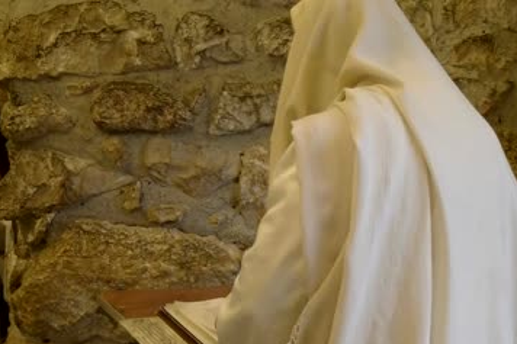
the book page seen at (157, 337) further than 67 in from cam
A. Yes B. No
A

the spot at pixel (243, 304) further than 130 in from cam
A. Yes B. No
B

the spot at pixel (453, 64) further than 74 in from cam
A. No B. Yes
B

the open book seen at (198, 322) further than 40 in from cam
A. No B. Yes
B

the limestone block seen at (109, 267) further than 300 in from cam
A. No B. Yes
A

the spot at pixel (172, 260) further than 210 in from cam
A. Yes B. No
B

